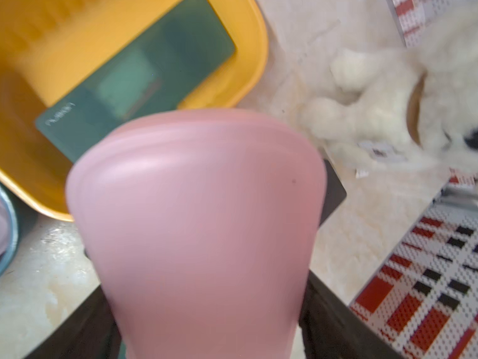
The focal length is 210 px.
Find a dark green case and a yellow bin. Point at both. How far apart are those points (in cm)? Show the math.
Dark green case: pixel (154, 72), depth ≈ 21.1 cm
Yellow bin: pixel (8, 47), depth ≈ 18.1 cm
Offset in the image plane ≈ 11.9 cm
Depth offset = 21.1 - 18.1 = 3.0 cm
Distance = √(offset in the image plane² + depth offset²) = √(11.9² + 3.0²) = 12.3 cm
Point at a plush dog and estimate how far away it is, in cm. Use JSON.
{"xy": [426, 116], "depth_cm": 17.6}
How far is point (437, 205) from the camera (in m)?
0.457
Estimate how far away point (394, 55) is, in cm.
25.1
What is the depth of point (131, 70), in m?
0.204
